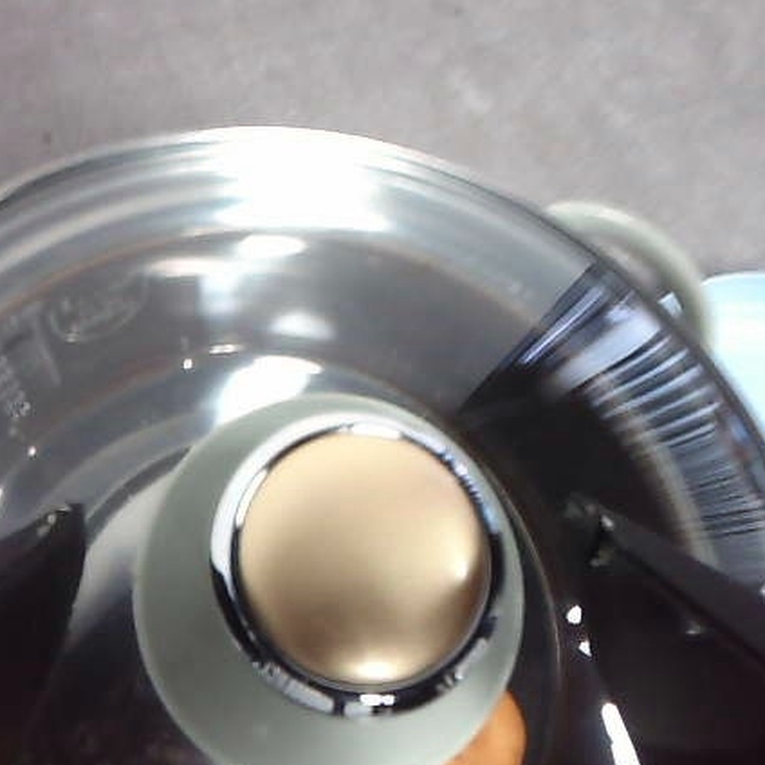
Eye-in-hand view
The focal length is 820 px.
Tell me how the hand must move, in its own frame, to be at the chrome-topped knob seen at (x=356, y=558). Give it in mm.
That's 5 mm right, 1 mm down and 7 mm back.

